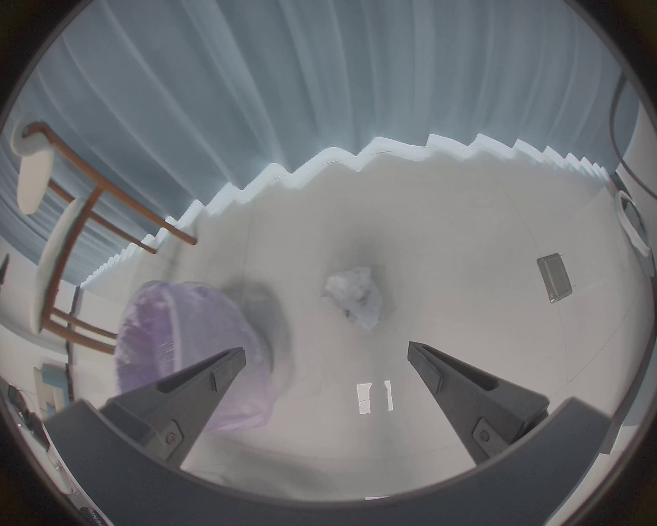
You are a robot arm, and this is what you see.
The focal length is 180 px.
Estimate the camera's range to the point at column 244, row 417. Approx. 17.5 centimeters.
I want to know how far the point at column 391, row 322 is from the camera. Approx. 32.7 centimeters.
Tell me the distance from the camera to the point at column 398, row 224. Approx. 41.2 centimeters.
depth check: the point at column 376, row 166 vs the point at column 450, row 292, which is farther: The point at column 376, row 166.
